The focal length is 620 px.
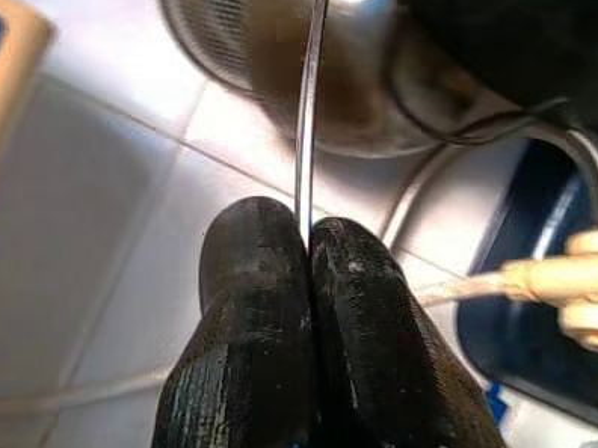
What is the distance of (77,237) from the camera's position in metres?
0.394

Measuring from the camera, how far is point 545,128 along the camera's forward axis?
14.36 inches

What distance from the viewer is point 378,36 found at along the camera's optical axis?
1.011 feet

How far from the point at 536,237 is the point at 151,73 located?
0.330m

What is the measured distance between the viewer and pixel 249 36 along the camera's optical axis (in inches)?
13.18

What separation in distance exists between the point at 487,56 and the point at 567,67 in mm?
43

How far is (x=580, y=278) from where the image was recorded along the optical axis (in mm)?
308

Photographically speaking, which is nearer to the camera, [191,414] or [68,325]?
[191,414]

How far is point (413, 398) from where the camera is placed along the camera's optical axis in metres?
0.061

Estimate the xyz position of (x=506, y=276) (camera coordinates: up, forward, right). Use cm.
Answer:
(-2.8, 33.6, 11.2)

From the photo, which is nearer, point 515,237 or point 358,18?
point 358,18

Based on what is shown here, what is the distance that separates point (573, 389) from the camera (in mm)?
526

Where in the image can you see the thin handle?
[307, 89]

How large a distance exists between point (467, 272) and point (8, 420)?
0.383 metres

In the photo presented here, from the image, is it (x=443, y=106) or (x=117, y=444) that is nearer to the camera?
(x=443, y=106)

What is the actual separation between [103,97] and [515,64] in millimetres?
250

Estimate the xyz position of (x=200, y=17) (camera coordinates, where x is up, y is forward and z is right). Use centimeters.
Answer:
(12.8, 36.6, -6.1)

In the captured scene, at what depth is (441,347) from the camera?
0.070 meters
